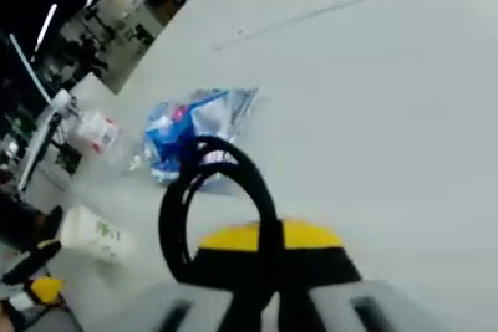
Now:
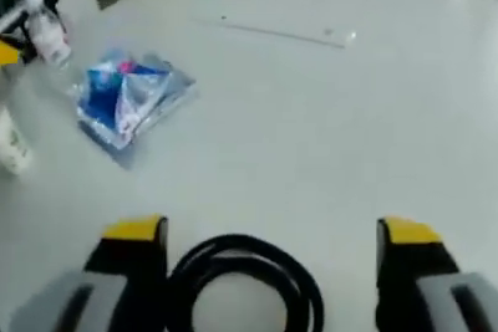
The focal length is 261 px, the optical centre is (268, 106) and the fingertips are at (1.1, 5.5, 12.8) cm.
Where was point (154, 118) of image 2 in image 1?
[236, 138]
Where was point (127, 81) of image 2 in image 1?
[196, 115]
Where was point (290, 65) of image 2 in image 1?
[326, 36]
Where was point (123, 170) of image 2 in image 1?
[229, 198]
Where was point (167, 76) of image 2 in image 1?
[228, 95]
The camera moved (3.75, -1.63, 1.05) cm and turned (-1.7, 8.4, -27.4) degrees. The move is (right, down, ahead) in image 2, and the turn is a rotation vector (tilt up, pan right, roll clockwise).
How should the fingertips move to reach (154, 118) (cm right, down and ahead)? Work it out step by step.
Match in image 1: (236, 138)
Lens distortion: too large to triangulate
Depth ≈ 26.4 cm
Right of the camera ≈ -12.3 cm
Down from the camera ≈ 1.3 cm
Offset = (right, down, depth) - fingertips = (-12.3, 1.3, 26.4) - (1.1, 5.5, 12.8) = (-13.4, -4.2, 13.6) cm
If I closed now, would that point be between the fingertips? no
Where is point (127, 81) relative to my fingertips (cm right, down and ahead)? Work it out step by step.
Match in image 1: (196, 115)
Lens distortion: too large to triangulate
Depth ≈ 22.8 cm
Right of the camera ≈ -13.7 cm
Down from the camera ≈ -2.4 cm
Offset = (right, down, depth) - fingertips = (-13.7, -2.4, 22.8) - (1.1, 5.5, 12.8) = (-14.8, -7.9, 10.0) cm
If I closed now, would that point be between the fingertips? no
